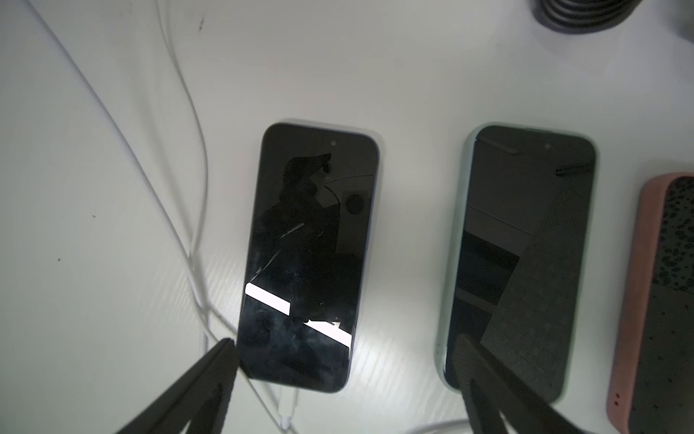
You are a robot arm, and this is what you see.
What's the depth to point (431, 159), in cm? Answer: 15.5 cm.
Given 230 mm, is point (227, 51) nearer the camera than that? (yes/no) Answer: Yes.
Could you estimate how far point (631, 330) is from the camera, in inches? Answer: 5.6 in.
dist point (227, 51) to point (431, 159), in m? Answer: 0.148 m.
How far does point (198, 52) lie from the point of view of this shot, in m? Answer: 0.159 m.
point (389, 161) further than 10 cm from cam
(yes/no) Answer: Yes.
